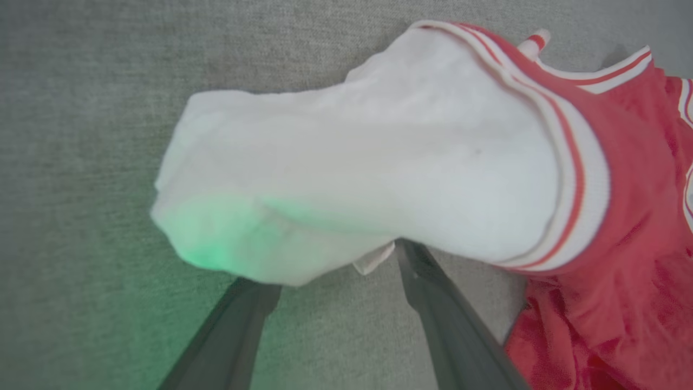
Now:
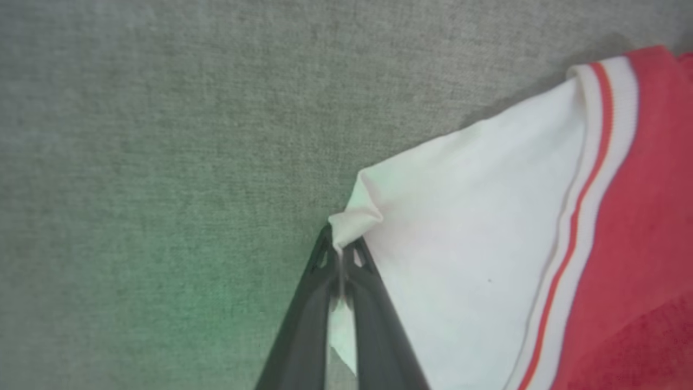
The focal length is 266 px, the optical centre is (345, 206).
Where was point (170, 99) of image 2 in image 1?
out of view
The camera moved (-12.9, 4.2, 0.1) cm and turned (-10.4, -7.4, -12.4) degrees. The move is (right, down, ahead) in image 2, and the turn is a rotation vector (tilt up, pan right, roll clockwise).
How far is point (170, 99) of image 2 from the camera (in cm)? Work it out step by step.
In image 1: out of view, so can't triangulate
Estimated depth ~ 7.2 cm
